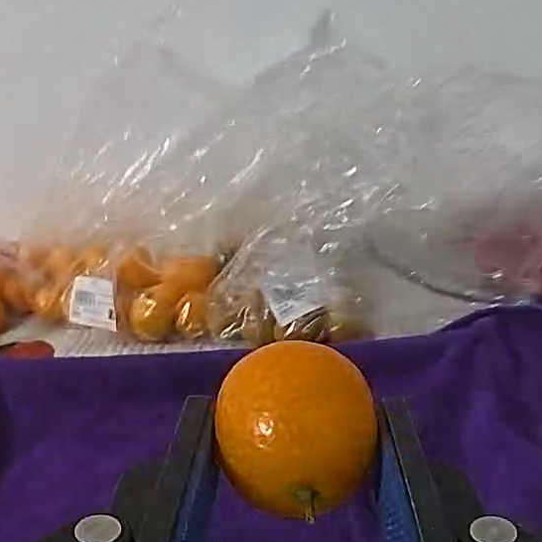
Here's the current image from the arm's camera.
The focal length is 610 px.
Input: Does the bright orange fruit at (295, 426) have a width above 1 centimetre?
Output: yes
Input: In camera-relative terms, what left/right, up/down and forward/back movement carries the purple cloth at (47, 459) to the position of the bright orange fruit at (295, 426)? I need it in centimeters.
Output: 15 centimetres to the right, then 9 centimetres up, then 24 centimetres back
